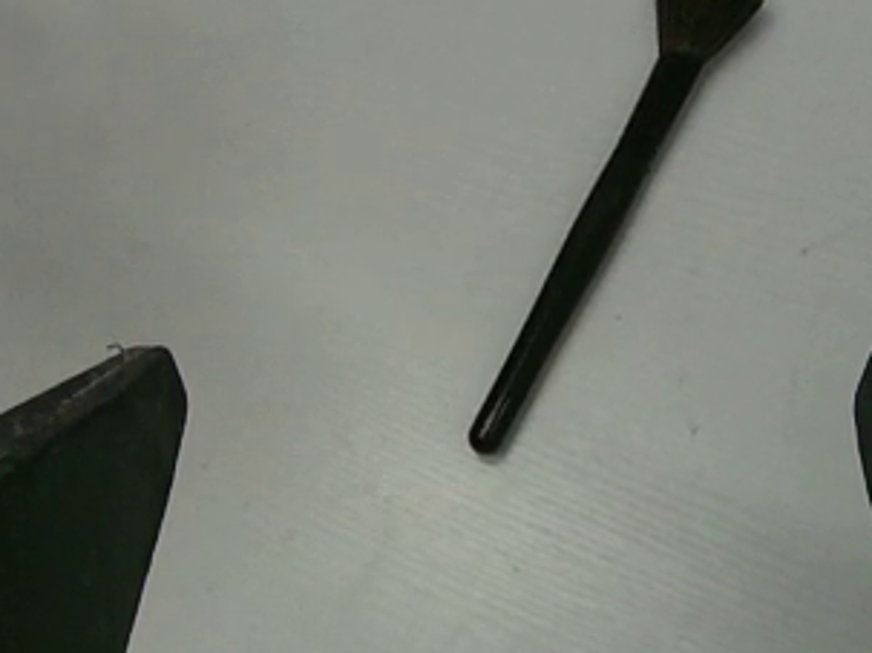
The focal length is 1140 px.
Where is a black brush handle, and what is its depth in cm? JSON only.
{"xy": [677, 73], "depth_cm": 38.4}
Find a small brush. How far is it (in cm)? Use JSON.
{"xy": [709, 1], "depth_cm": 39.3}
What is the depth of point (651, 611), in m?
0.32
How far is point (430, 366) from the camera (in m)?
0.36
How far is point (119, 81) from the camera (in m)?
0.43
